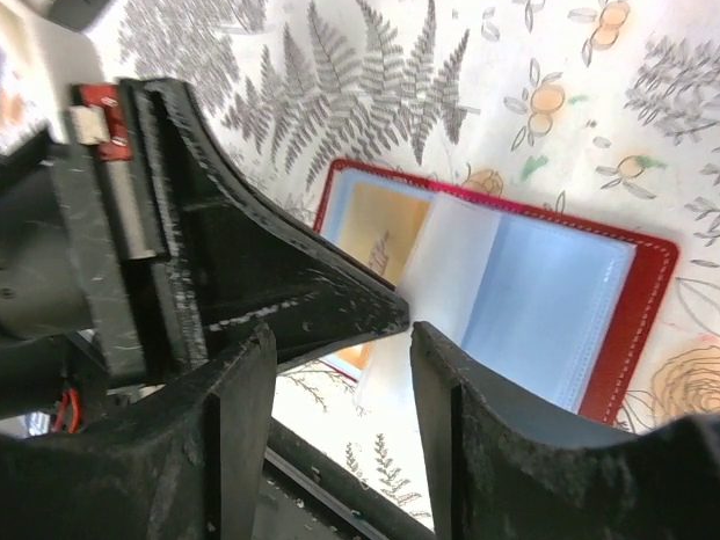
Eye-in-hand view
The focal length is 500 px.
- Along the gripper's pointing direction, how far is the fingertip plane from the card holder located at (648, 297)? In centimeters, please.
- Roughly 2.8 cm.
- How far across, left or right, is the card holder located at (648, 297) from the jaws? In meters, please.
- Right: 0.111 m.
